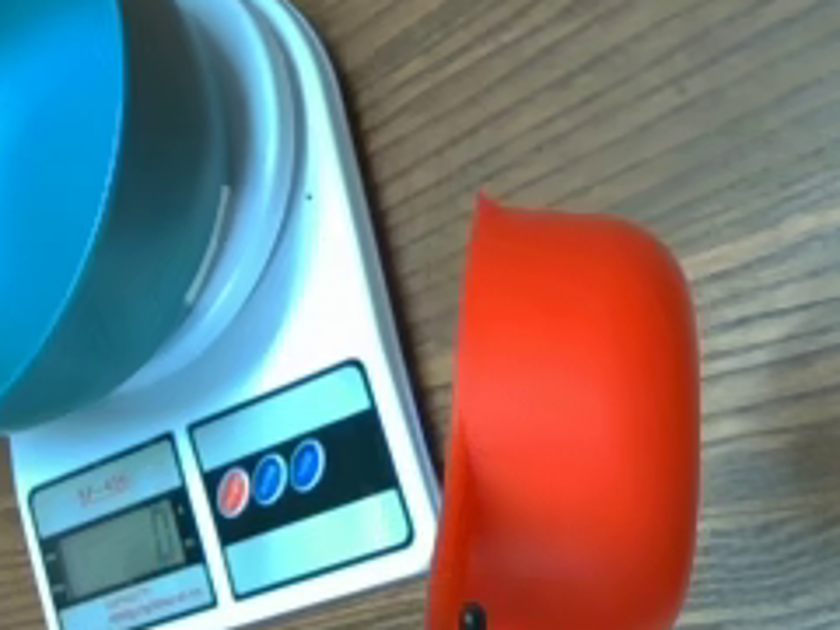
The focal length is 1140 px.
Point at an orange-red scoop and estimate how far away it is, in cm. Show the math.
Position in the image: (568, 502)
Edge pixels: (453, 429), (697, 456)
Size in pixels = √((697 − 453)² + (456 − 429)²) = 245 px
Real size ≈ 3.0 cm
Distance = focal length × real size ÷ size in pixels = 1140 × 3.0 ÷ 245 = 14.0 cm
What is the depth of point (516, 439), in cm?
12.8
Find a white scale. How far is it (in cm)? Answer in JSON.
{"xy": [225, 491], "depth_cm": 34.5}
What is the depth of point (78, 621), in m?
0.370
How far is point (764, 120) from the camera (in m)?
0.301
